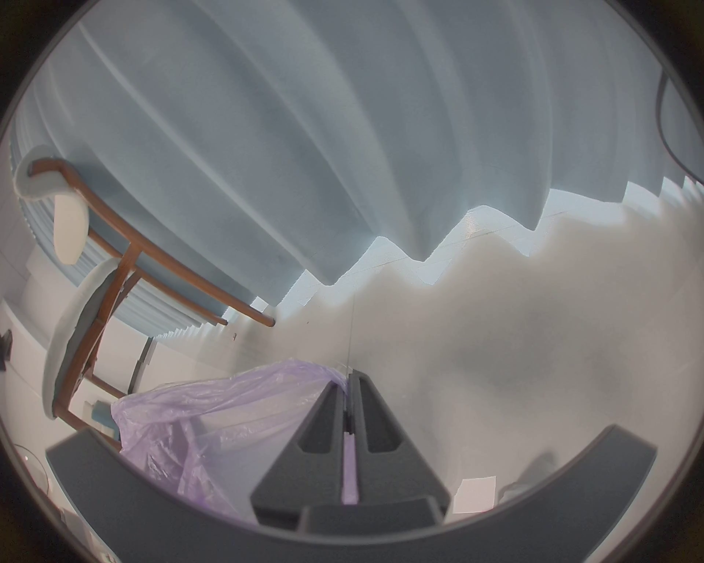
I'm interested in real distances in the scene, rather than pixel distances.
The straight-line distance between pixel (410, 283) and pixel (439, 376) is 7 in.
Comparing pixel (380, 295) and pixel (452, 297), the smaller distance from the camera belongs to pixel (452, 297).
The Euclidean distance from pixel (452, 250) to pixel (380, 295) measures 7 in.
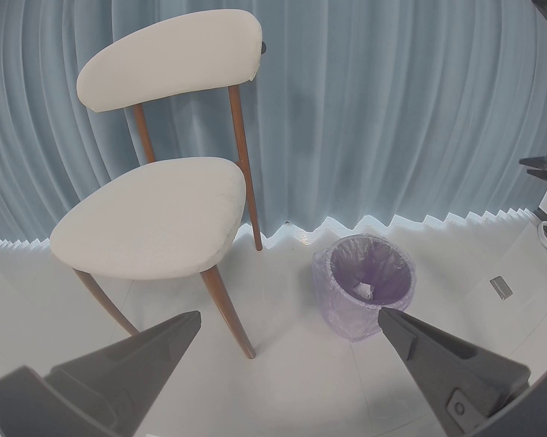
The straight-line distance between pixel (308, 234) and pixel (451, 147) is 30 in.
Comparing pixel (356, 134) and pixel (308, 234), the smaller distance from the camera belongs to pixel (356, 134).
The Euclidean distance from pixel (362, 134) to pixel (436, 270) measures 26 in.
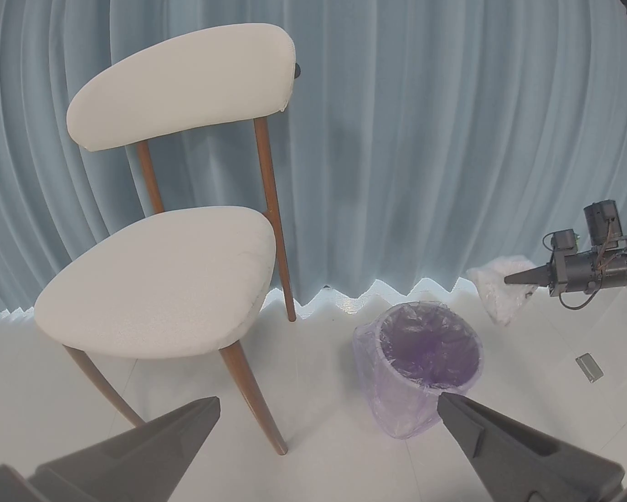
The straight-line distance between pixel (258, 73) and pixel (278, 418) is 31 in.
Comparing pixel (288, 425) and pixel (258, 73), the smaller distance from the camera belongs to pixel (258, 73).
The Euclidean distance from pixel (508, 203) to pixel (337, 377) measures 33 in.
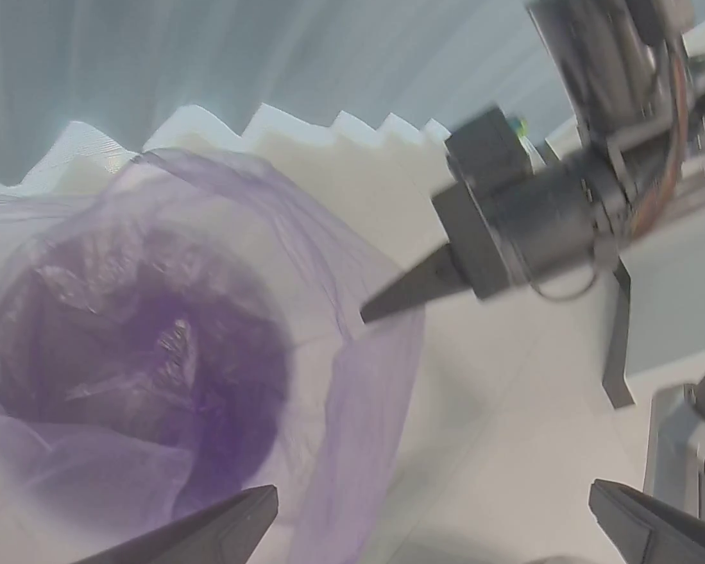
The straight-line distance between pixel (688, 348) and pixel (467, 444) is 37 in.
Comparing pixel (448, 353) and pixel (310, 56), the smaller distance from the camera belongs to pixel (310, 56).
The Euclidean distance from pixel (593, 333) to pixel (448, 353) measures 35 in.
